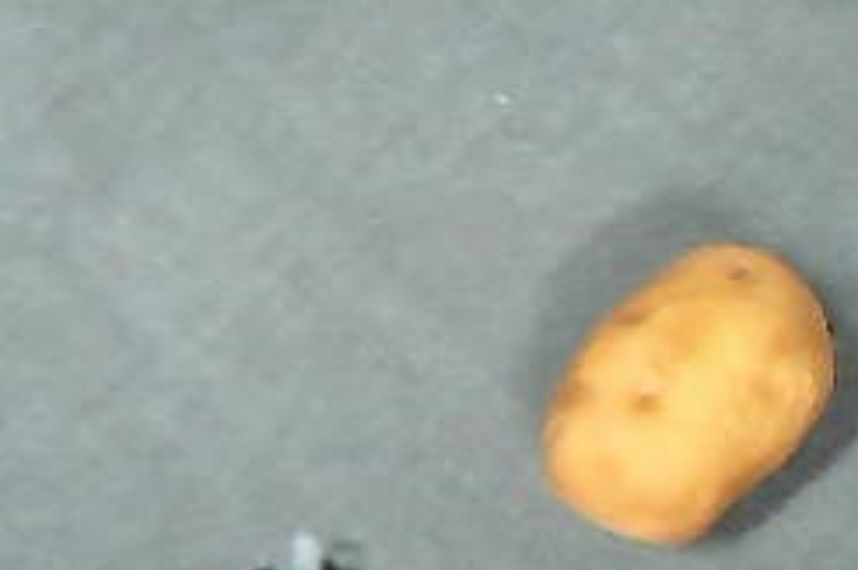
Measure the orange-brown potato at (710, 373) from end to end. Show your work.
Actual span: about 9.0 cm
Opposite edges: (574, 510), (804, 280)
Apparent span = sqrt((804 - 574)^2 + (510 - 280)^2) = 325 px
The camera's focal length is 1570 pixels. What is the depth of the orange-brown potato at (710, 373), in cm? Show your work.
Distance from the camera = focal length * actual span / apparent span = 1570 * 9.0 / 325 = 43.5 cm
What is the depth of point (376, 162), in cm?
51.8
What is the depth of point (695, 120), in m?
0.507
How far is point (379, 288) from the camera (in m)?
0.502
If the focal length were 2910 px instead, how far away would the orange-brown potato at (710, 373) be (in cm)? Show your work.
Distance from the camera = focal length * actual span / apparent span = 2910 * 9.0 / 325 = 80.6 cm
